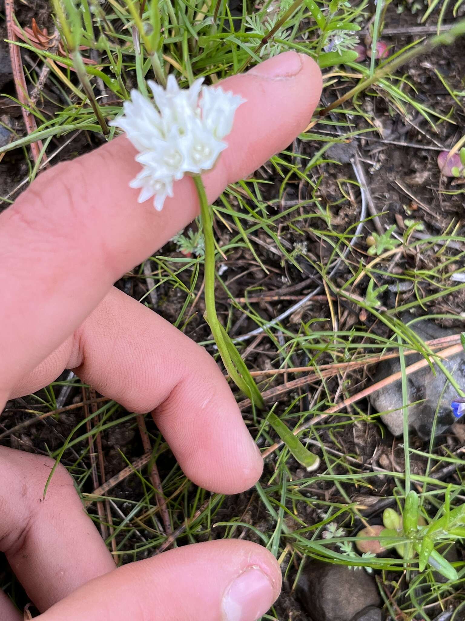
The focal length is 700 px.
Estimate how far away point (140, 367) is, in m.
0.172
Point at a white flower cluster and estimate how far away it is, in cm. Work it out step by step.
Location: (175, 133)
Opposite edges: (131, 186), (216, 87)
Apparent size = √((216 - 131)² + (186 - 87)²) = 130 px
Actual size ≈ 2.3 cm
Depth = focal length · actual size / apparent size = 700 · 2.3 / 130 = 12.4 cm
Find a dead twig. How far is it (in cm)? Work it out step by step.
Location: (154, 476)
Opposite edges: (138, 414), (169, 535)
Apparent size = √((169 - 138)² + (535 - 414)²) = 125 px
Actual size ≈ 3.3 cm
Depth = focal length · actual size / apparent size = 700 · 3.3 / 125 = 18.5 cm
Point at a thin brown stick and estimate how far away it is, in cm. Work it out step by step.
Location: (103, 474)
Opposite edges: (91, 388), (116, 563)
Apparent size = √((116 - 91)² + (563 - 388)²) = 177 px
Actual size ≈ 4.7 cm
Depth = focal length · actual size / apparent size = 700 · 4.7 / 177 = 18.6 cm
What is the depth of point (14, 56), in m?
0.187
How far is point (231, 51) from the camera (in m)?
0.179
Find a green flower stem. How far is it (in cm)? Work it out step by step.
Location: (229, 346)
Opposite edges: (192, 177), (308, 470)
Apparent size = √((308 - 192)² + (470 - 177)²) = 315 px
Actual size ≈ 7.6 cm
Depth = focal length · actual size / apparent size = 700 · 7.6 / 315 = 16.9 cm
